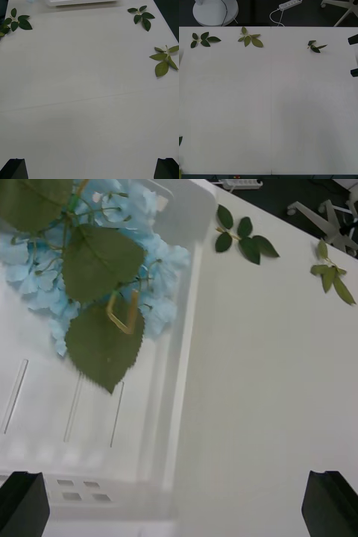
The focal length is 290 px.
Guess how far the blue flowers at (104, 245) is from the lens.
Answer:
11.3 in
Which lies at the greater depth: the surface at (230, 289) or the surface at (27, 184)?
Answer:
the surface at (230, 289)
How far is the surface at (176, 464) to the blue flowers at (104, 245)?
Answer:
10.8 in
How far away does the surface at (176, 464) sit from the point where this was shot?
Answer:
15.0 in
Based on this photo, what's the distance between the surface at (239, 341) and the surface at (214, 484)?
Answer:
8.3 in
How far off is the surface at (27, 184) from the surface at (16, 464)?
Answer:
10.8 in
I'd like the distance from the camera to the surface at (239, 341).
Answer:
18.6 in
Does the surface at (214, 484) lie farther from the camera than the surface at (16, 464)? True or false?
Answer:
true
